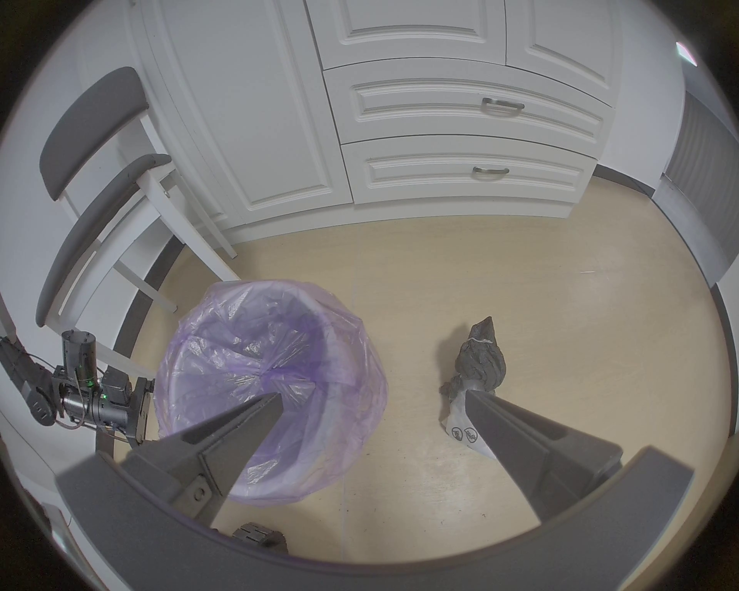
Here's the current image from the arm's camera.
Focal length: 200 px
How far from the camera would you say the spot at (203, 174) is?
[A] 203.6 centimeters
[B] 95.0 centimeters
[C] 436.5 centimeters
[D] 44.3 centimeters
D
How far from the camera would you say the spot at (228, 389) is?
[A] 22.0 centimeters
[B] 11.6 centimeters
A
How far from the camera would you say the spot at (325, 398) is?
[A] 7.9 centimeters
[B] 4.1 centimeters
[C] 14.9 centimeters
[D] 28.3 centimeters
C
